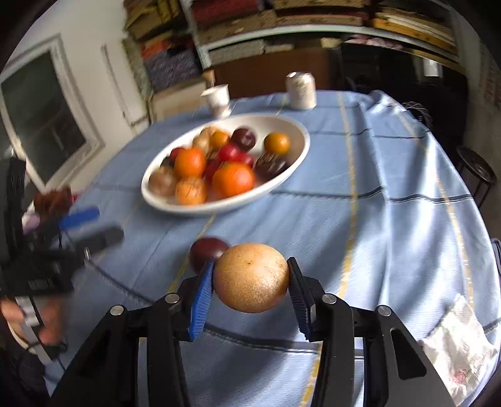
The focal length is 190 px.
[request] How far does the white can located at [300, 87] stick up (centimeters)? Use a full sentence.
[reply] In this pose, the height of the white can located at [300, 87] is 8.8cm.
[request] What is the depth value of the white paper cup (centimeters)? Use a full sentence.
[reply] The scene depth at the white paper cup is 44.0cm.
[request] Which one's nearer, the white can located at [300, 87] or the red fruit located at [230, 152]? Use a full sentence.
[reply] Between the white can located at [300, 87] and the red fruit located at [230, 152], the lens is nearest to the red fruit.
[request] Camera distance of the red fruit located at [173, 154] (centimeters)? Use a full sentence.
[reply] The red fruit located at [173, 154] is at a depth of 25.8cm.
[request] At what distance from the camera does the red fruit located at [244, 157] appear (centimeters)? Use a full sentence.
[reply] The scene depth at the red fruit located at [244, 157] is 23.1cm.
